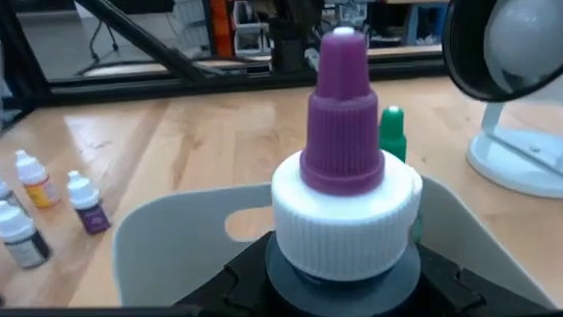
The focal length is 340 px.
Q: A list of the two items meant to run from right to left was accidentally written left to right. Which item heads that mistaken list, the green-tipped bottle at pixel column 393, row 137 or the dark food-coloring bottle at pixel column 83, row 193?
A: the dark food-coloring bottle
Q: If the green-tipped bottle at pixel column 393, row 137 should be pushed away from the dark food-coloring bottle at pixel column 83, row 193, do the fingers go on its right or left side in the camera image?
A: left
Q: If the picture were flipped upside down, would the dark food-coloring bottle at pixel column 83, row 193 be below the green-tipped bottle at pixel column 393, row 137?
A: no
